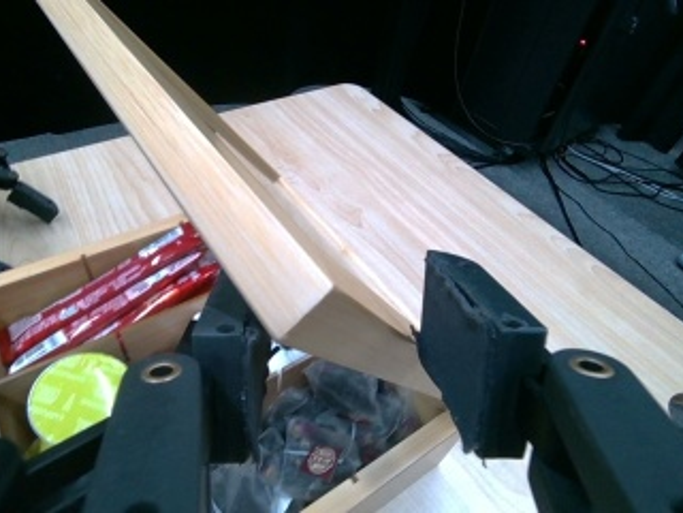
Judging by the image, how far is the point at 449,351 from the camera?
0.088 meters

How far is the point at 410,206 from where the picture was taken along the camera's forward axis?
497 mm

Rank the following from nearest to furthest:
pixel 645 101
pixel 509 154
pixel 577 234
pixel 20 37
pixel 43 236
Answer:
pixel 43 236 < pixel 20 37 < pixel 577 234 < pixel 509 154 < pixel 645 101

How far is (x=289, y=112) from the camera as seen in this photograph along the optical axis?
0.594 m

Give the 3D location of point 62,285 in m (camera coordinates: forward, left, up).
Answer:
(0.298, 0.187, -0.019)

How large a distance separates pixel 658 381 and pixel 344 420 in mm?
281

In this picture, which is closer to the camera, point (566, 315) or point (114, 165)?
point (566, 315)

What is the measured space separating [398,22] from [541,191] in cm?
76.4

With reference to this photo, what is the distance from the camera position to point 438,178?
0.538 metres

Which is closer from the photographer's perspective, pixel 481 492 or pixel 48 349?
pixel 48 349

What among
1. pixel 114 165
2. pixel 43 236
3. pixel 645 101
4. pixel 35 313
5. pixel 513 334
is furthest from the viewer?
pixel 645 101

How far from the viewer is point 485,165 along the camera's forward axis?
1.750 m

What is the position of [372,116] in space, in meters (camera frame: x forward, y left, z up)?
(0.612, -0.040, 0.183)

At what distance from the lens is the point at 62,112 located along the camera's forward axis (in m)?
1.151

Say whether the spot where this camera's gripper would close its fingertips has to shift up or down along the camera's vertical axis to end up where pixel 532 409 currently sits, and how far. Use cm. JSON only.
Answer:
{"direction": "down", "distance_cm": 1.7}

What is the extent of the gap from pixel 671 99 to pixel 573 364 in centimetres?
229.1

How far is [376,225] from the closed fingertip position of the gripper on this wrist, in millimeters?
359

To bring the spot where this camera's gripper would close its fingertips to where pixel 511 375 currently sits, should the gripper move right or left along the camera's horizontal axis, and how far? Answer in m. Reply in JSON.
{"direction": "right", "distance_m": 0.026}

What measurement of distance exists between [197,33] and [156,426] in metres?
1.364

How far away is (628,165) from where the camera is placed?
188.6 centimetres

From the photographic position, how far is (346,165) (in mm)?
531

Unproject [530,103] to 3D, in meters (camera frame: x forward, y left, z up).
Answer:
(1.574, -0.620, 0.504)

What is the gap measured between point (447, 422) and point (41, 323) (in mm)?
255

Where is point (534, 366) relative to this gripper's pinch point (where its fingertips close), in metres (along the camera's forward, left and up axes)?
(-0.039, -0.029, -0.011)

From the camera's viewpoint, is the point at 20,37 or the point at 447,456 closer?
the point at 447,456

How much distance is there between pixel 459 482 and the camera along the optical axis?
1.012 ft

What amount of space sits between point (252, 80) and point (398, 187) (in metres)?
1.051
